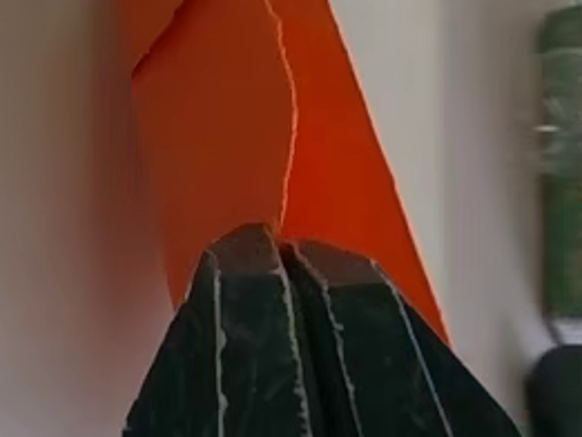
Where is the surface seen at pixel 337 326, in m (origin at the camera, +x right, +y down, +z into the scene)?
(0.004, 0.009, 0.073)

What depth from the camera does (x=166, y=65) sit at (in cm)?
13.6

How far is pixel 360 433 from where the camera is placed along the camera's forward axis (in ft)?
0.211

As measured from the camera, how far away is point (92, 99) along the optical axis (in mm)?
160

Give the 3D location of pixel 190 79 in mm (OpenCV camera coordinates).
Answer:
(-15, -21, 130)

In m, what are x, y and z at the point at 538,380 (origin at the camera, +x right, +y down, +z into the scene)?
(0.105, 0.069, 0.389)

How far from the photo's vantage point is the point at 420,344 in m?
0.072

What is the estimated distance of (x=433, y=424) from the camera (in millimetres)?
66

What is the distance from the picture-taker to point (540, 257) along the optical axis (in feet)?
1.620

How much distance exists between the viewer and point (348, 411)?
67 mm

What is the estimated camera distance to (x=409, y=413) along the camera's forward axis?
0.067 meters

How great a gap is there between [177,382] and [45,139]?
0.091m

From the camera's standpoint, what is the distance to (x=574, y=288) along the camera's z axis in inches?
16.98
